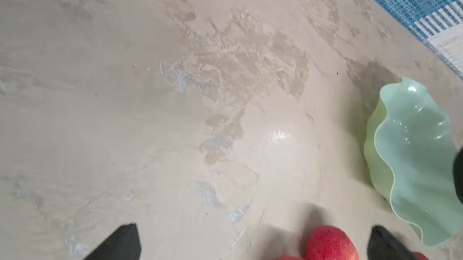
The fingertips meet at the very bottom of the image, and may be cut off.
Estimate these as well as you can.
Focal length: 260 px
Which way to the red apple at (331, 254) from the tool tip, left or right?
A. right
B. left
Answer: A
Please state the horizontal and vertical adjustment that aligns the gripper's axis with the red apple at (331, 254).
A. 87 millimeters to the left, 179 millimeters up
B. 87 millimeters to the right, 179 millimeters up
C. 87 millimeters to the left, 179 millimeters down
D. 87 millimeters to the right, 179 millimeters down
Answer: D
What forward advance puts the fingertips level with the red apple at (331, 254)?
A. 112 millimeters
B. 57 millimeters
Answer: A
